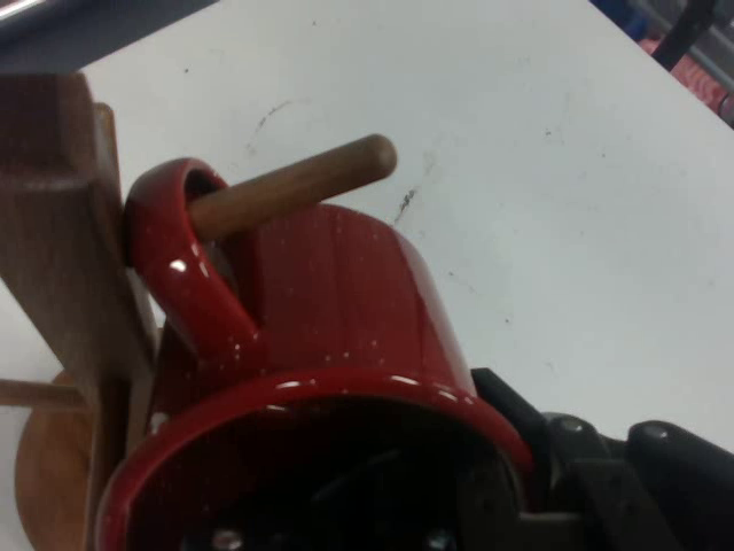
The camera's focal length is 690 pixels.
<question>Measure how far the wooden peg at pixel 298,185 and the spot at pixel 532,398 are from each other. (in centimeters) Answer in JSON.</question>
<answer>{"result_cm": 35.2}</answer>
<question>Farther one, the wooden peg at pixel 298,185 or the spot at pixel 235,149? Answer in JSON.</question>
<answer>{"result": "spot at pixel 235,149"}</answer>
<question>The spot at pixel 4,373 is how far from the camera, in centimeters? Answer in JSON.</question>
<answer>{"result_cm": 40.0}</answer>
<question>How far is the spot at pixel 510,362 from where the picture was taken, in centimeters? Answer in JSON.</question>
<answer>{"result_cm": 45.9}</answer>
<question>Could you work out the distance between the spot at pixel 638,103 and the spot at pixel 79,184, in centimeters? Answer in JSON.</question>
<answer>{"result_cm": 54.9}</answer>
<question>Would you say the spot at pixel 638,103 sits under 120 cm away from the camera? Answer in JSON.</question>
<answer>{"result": true}</answer>
<question>Give me the range from the camera to the spot at pixel 532,398. (in centimeters) Answer in JSON.</question>
<answer>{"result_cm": 45.1}</answer>
